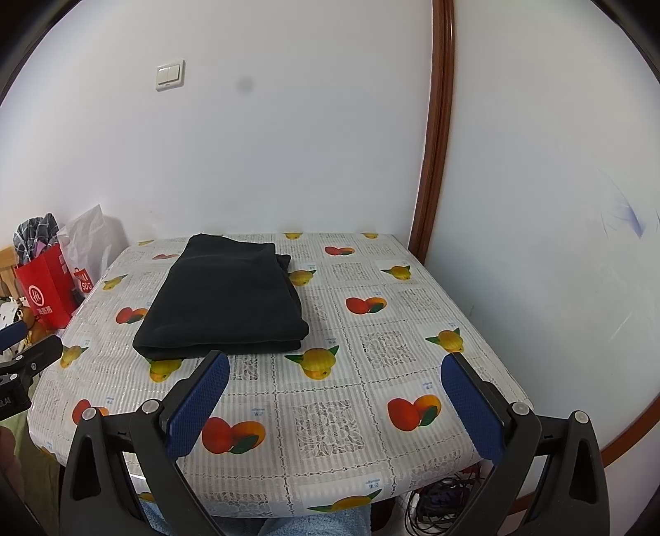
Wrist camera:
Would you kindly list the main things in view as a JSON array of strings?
["black folded cloth", "table", "fruit-print tablecloth", "red bag", "white bag", "light switch", "black cables", "gripper fingers"]

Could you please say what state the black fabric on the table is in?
Folded

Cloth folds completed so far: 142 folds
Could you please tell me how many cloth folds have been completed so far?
So far, 142 folds have been completed.

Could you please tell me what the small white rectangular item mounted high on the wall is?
A light switch

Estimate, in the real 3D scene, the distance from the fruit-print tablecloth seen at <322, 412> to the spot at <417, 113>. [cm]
approximately 83.8 centimetres

